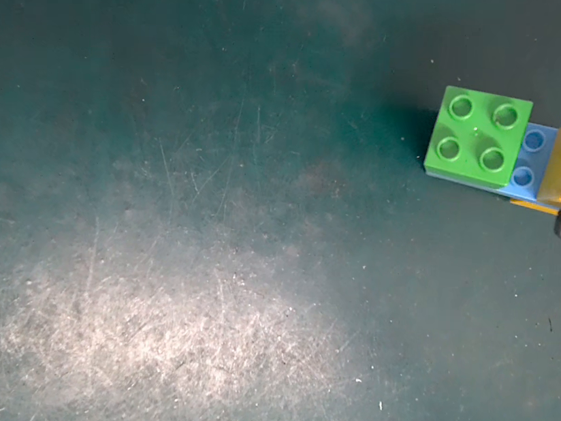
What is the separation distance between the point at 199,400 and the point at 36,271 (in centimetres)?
9.7

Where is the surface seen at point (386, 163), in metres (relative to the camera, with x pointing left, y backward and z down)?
(-0.051, -0.235, -0.022)

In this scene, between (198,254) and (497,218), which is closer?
(198,254)

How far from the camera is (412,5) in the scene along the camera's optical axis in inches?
8.83

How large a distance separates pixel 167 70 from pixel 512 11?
0.178 metres

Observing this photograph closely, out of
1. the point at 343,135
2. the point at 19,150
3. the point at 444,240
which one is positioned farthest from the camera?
the point at 444,240

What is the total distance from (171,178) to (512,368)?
9.14 inches

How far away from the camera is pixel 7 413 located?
0.191m

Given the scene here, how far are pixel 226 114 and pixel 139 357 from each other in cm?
11.2

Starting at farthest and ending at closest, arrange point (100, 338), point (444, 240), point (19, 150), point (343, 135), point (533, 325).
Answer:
point (533, 325)
point (444, 240)
point (343, 135)
point (100, 338)
point (19, 150)

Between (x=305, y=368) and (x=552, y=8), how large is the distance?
0.218 metres

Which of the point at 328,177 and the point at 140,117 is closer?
the point at 140,117

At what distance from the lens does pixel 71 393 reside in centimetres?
20.0

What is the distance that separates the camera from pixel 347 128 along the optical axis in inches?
8.82

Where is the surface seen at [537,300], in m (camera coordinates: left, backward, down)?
(-0.150, -0.288, 0.049)

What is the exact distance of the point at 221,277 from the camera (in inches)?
8.47

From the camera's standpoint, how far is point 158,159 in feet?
0.640

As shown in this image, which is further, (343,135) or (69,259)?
(343,135)

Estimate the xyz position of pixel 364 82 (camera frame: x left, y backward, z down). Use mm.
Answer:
(-39, -223, -57)

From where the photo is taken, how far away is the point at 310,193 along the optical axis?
22.3 centimetres

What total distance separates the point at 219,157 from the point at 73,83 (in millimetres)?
67

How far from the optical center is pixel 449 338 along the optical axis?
0.885 ft

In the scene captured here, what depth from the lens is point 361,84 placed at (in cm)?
22.3
